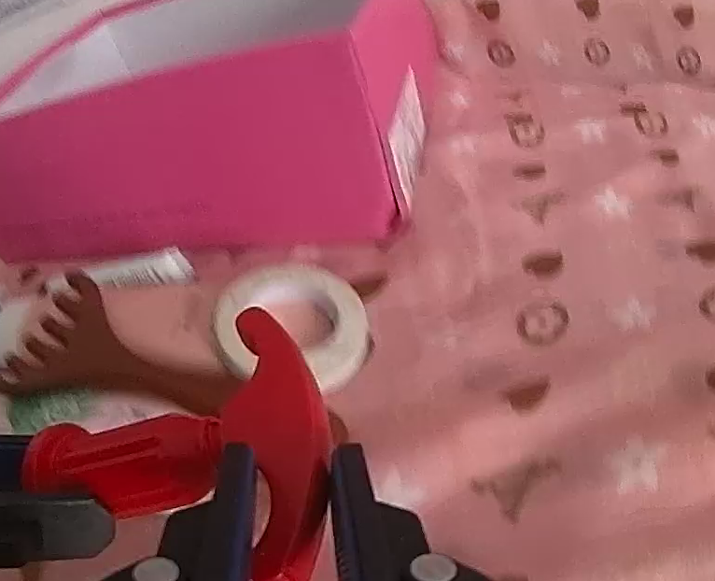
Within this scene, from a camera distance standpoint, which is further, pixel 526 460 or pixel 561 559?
pixel 526 460

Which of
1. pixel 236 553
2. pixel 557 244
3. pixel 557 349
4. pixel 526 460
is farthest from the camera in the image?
pixel 557 244

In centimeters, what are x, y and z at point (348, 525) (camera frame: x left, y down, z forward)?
(0.1, 3.9, 9.0)

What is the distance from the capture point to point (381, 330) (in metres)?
0.23

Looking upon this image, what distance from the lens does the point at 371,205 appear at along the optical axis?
0.855ft

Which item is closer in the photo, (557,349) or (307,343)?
(557,349)

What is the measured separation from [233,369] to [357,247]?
0.10 m

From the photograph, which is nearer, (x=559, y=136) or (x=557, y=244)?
(x=557, y=244)

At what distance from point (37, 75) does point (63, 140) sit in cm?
18.2

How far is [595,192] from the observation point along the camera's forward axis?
0.880 ft

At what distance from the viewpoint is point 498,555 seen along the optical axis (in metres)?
0.15

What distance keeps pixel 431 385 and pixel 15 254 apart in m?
0.30

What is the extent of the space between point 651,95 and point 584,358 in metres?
0.24

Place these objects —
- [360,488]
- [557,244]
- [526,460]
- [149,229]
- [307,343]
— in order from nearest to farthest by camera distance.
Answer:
[360,488], [526,460], [307,343], [557,244], [149,229]

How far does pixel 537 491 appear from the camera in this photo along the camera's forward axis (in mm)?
160

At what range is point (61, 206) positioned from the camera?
30.1 centimetres

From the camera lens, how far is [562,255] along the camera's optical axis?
0.790 ft

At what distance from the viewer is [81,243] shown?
321 mm

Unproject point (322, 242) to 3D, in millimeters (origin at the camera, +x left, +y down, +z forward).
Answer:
(17, -24, 283)

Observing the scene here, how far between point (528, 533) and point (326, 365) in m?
0.09

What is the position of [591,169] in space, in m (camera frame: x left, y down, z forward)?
(-0.125, -0.064, 0.283)

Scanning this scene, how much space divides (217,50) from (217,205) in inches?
10.13

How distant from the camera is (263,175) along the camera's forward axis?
0.852ft
